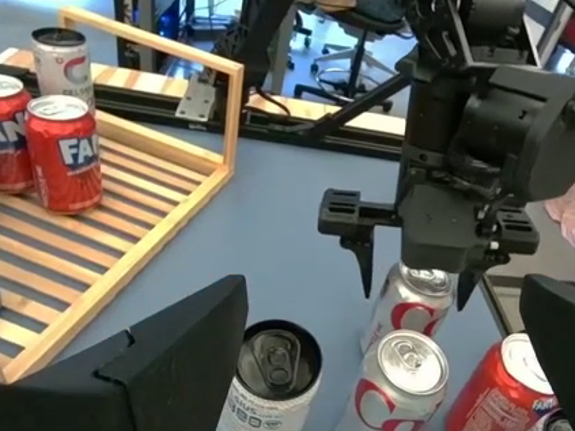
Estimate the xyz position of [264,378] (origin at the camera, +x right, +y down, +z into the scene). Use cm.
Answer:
(-1.3, 9.6, 26.1)

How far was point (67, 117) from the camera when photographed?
0.478 metres

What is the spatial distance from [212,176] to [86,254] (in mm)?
197

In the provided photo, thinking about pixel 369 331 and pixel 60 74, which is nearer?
pixel 369 331

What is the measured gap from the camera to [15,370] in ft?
1.236

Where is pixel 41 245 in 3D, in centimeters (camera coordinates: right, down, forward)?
(-25.8, 3.2, 50.0)

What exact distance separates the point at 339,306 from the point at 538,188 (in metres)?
0.303

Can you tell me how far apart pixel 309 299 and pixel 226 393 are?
1.401 ft

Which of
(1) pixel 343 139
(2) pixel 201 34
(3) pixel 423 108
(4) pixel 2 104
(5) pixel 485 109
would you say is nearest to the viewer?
(5) pixel 485 109

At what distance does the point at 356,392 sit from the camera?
13.52 inches

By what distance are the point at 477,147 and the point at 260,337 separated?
18.6 cm

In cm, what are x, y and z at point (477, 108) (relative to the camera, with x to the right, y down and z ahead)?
(12.1, -6.8, 26.5)

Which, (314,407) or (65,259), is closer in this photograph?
(314,407)

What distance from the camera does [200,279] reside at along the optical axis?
51.1cm

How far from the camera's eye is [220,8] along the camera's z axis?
2.867 meters

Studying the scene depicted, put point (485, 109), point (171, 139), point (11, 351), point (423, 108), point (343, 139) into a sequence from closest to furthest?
point (485, 109)
point (423, 108)
point (11, 351)
point (171, 139)
point (343, 139)

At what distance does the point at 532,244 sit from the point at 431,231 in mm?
100

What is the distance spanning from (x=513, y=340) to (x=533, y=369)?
0.027m

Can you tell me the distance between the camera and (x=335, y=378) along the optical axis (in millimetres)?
442

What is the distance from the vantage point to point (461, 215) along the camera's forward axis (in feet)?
0.961

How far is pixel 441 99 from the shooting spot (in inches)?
11.43

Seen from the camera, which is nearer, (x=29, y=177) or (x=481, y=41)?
(x=481, y=41)

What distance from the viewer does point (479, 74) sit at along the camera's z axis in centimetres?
26.7
